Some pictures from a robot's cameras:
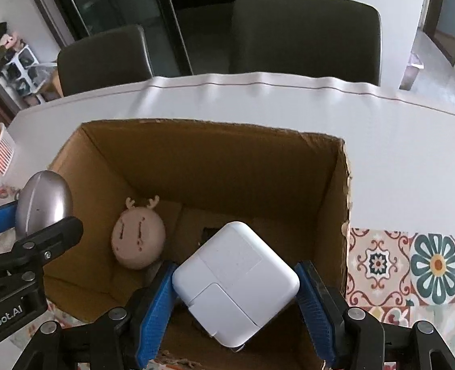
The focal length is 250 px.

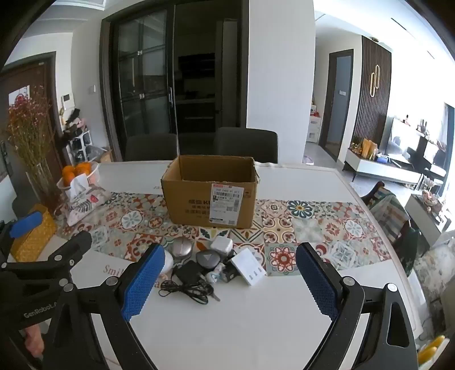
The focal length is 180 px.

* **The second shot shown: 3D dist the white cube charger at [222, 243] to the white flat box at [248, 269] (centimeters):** 9.4
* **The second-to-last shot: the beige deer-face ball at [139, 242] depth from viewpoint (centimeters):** 25.4
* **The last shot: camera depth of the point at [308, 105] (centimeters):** 138.5
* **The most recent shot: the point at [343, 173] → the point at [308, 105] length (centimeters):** 160.0
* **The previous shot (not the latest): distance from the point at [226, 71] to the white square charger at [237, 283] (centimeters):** 185.8
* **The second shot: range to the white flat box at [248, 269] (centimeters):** 35.9
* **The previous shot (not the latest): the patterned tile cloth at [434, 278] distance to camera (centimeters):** 21.1
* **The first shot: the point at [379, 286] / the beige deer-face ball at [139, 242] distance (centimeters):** 27.5
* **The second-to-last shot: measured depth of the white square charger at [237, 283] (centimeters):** 9.8
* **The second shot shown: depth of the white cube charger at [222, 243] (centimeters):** 41.8
